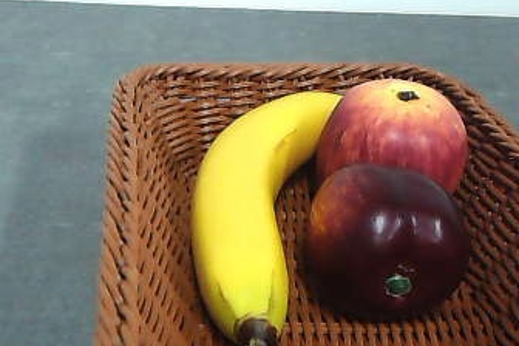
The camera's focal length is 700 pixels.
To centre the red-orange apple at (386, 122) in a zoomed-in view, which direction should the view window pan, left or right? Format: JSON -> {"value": "right"}
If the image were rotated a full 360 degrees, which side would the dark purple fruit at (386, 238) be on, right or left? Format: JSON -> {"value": "right"}
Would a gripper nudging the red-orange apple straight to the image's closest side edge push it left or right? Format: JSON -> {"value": "right"}
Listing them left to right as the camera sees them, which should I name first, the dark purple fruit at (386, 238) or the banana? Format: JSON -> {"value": "the banana"}
